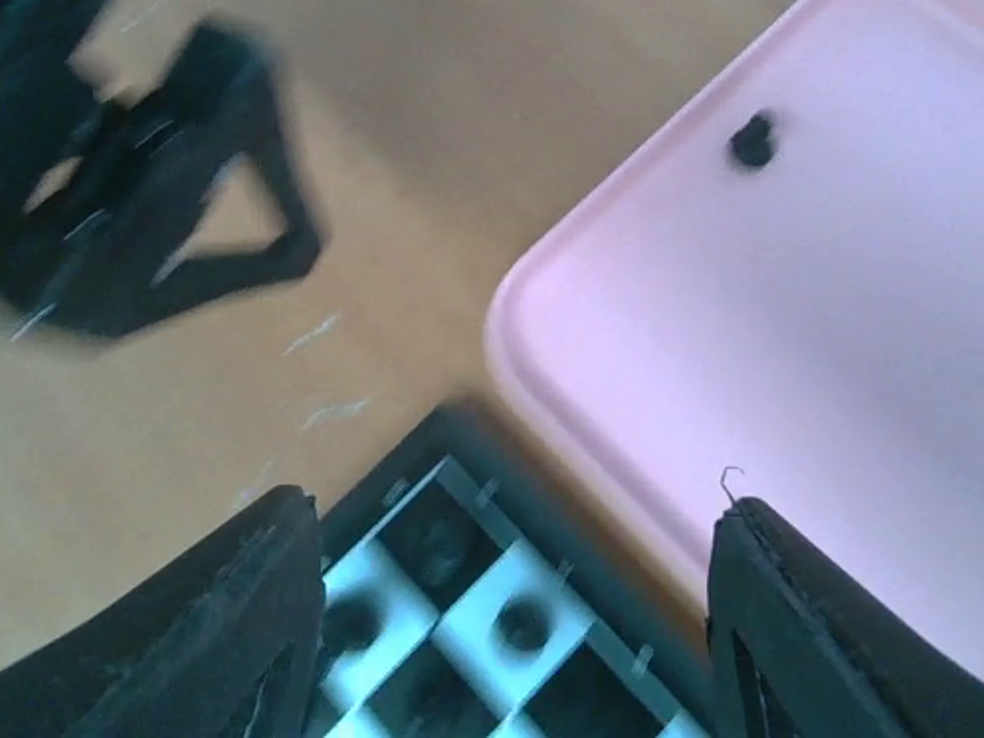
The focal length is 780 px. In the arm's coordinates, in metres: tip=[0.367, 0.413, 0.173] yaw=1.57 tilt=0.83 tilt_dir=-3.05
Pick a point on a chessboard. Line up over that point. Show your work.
Chessboard: pixel (480, 620)
Spot straight below the gripper: (569, 552)
Error right in the picture ~ -0.025 m
Error up in the picture ~ -0.019 m
Picture right, in the arm's axes = (cos(yaw), sin(yaw)) = (cos(1.57), sin(1.57)) = (0.001, 1.000)
Picture up, in the arm's axes = (-sin(yaw), cos(yaw)) = (-1.000, 0.001)
Move = error right * picture right + error up * picture up = -0.025 * (0.001, 1.000) + (-0.019) * (-1.000, 0.001) = (0.019, -0.025) m
Target = tip + move = (0.367, 0.413) + (0.019, -0.025) = (0.386, 0.388) m
Length of the move = sqrt(0.019**2 + (-0.025)**2) = 0.031 m
Lined up to begin with (within 0.02 m)? 0.031 >= 0.02, so no
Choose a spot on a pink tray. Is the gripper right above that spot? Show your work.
Pink tray: pixel (889, 321)
Spot straight below the gripper: (569, 552)
Error right in the picture ~ 0.106 m
Error up in the picture ~ 0.072 m
Picture right, in the arm's axes = (cos(yaw), sin(yaw)) = (cos(1.57), sin(1.57)) = (0.001, 1.000)
Picture up, in the arm's axes = (-sin(yaw), cos(yaw)) = (-1.000, 0.001)
Move = error right * picture right + error up * picture up = 0.106 * (0.001, 1.000) + 0.072 * (-1.000, 0.001) = (-0.072, 0.106) m
Target = tip + move = (0.367, 0.413) + (-0.072, 0.106) = (0.295, 0.519) m
Length of the move = sqrt((-0.072)**2 + 0.106**2) = 0.128 m
Lined up (within 0.02 m)? 0.128 >= 0.02, so no
